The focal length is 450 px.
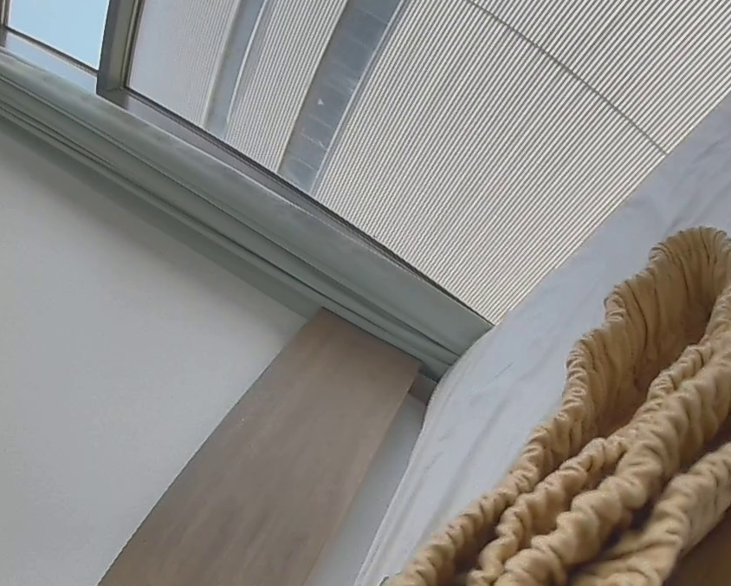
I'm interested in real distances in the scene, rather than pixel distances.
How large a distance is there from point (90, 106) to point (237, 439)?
126.3 centimetres

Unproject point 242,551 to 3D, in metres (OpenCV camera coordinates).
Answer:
(-0.291, 0.553, 0.877)

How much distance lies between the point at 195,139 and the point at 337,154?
52.4 centimetres

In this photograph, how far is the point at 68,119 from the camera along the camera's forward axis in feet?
4.923

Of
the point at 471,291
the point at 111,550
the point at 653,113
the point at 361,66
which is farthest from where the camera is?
the point at 471,291

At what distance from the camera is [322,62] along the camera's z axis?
1.288 meters

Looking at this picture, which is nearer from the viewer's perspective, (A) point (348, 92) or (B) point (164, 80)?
(A) point (348, 92)

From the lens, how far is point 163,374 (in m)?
1.227

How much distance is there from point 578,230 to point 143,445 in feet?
4.188

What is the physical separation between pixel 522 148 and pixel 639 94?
0.320m

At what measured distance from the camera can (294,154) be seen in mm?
1479

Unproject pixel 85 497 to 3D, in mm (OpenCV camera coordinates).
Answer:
(-680, 432, 905)

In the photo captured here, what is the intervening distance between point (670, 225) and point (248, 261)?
1.241 m

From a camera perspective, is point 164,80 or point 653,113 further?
point 164,80

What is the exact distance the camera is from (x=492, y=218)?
127.0cm

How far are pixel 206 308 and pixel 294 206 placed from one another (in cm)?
42.5

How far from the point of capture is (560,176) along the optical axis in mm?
1129

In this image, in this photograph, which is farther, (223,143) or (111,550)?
(223,143)

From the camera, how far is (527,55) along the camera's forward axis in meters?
1.036

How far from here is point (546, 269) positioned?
1.257 meters

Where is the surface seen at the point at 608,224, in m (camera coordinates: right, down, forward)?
(0.532, -0.177, 0.937)

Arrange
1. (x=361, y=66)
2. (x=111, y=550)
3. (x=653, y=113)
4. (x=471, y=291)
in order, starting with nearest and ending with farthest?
(x=111, y=550) → (x=653, y=113) → (x=361, y=66) → (x=471, y=291)

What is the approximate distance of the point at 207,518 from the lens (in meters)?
0.911
